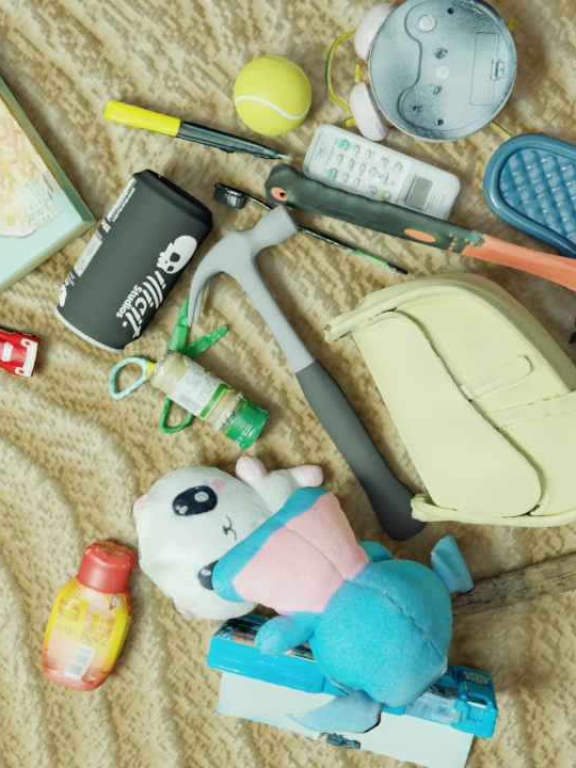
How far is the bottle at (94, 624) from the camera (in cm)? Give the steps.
Edges: (115, 541), (67, 687)
True size ≈ 14.2 cm
Apparent size = √((115 - 67)² + (687 - 541)²) = 154 px
Focal length ≈ 980 px
Distance = focal length × true size / apparent size = 980 × 14.2 / 154 = 90.4 cm
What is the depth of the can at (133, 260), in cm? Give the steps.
Edges: (181, 189), (82, 337)
True size ≈ 15.5 cm
Apparent size = √((181 - 82)² + (337 - 189)²) = 178 px
Distance = focal length × true size / apparent size = 980 × 15.5 / 178 = 85.3 cm
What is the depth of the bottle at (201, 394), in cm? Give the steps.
Edges: (155, 363), (260, 434)
True size ≈ 11.2 cm
Apparent size = √((260 - 155)² + (434 - 363)²) = 127 px
Distance = focal length × true size / apparent size = 980 × 11.2 / 127 = 86.4 cm
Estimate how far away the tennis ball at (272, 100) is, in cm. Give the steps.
Edges: (272, 55), (272, 136)
True size ≈ 6.8 cm
Apparent size = 136 - 55 = 81 px
Distance = focal length × true size / apparent size = 980 × 6.8 / 81 = 82.3 cm
